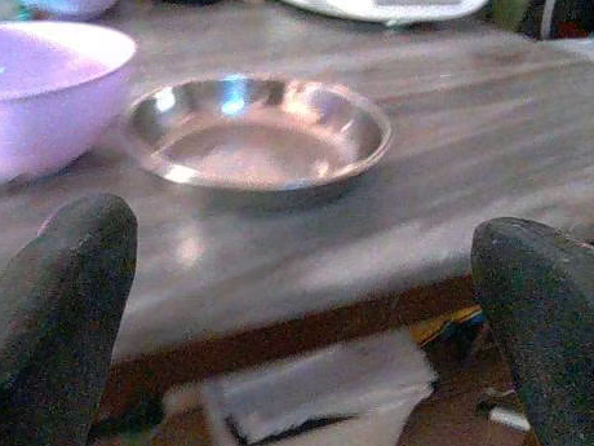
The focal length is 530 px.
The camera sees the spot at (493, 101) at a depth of 442 mm.
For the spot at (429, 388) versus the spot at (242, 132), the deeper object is the spot at (429, 388).
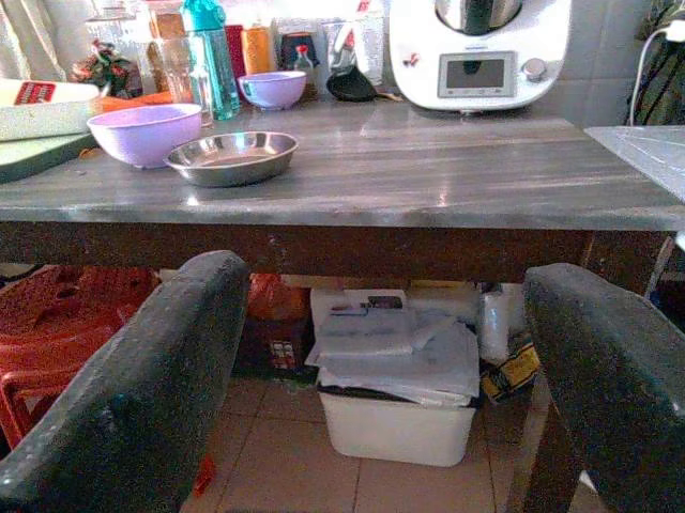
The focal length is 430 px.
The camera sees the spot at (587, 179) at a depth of 424 mm.
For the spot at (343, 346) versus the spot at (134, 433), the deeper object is the spot at (343, 346).
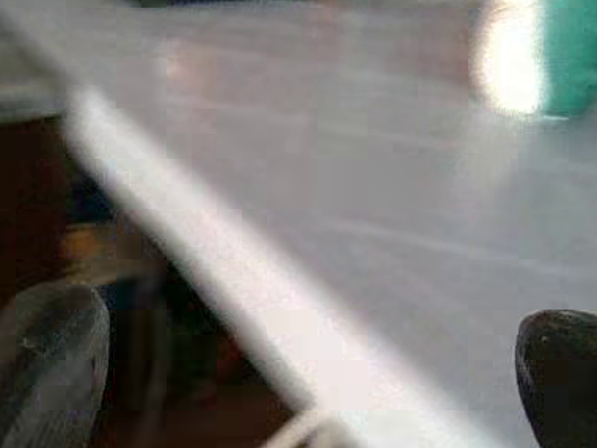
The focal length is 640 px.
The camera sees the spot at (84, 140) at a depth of 375 mm.
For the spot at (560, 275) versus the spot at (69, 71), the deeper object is the spot at (69, 71).
